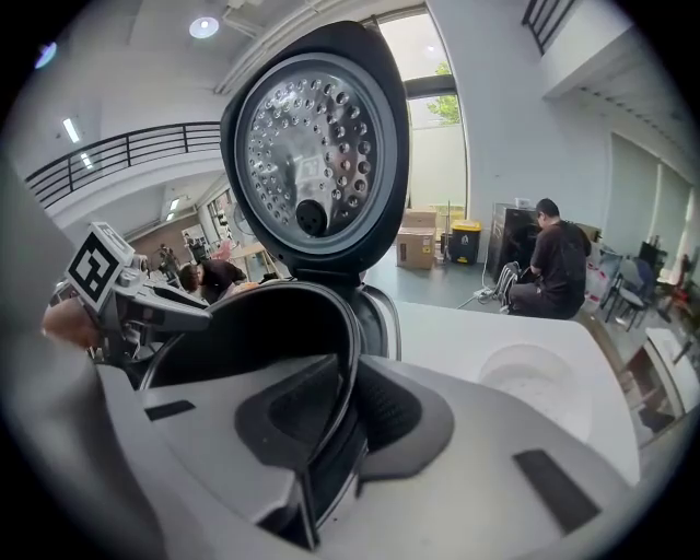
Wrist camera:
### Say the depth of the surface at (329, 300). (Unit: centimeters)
14.9

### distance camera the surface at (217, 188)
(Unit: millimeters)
4281

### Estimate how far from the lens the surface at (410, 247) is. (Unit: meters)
2.037

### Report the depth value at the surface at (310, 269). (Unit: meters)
0.191

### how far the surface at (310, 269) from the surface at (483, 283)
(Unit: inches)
79.7

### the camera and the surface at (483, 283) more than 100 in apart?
No.

